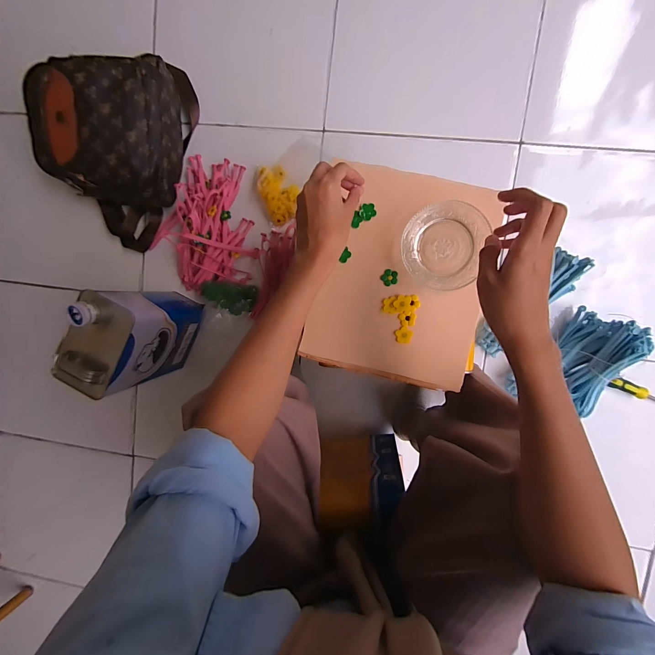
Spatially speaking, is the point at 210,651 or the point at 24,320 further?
the point at 24,320

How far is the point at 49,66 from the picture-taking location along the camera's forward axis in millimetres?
558

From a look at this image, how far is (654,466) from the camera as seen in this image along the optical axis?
64.3 cm

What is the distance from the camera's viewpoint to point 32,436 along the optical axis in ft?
2.896

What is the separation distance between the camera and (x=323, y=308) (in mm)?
469

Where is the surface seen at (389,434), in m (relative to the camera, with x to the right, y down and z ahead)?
(0.131, 0.227, 0.683)

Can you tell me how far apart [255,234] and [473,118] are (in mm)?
503

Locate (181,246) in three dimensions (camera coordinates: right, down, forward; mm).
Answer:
(-311, -173, 687)

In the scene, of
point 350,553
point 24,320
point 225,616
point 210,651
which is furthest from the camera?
point 24,320

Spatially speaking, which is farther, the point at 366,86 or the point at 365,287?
the point at 366,86

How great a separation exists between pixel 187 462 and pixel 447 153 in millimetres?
736

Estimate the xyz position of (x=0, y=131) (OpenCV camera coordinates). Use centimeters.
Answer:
(-74.4, -44.6, 73.5)

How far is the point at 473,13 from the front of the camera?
2.020 ft

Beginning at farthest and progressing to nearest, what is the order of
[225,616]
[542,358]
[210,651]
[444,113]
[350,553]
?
1. [444,113]
2. [350,553]
3. [542,358]
4. [225,616]
5. [210,651]

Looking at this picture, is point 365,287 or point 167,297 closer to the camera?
point 365,287

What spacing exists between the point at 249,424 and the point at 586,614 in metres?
0.279

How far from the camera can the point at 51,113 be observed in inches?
22.70

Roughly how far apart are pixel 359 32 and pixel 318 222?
0.564 m

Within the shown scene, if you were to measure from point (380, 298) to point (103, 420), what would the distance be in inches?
41.31

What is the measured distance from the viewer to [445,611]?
1.090ft

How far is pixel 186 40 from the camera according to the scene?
2.143ft

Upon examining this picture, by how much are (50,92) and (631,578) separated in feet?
3.243

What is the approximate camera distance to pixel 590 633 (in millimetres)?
213
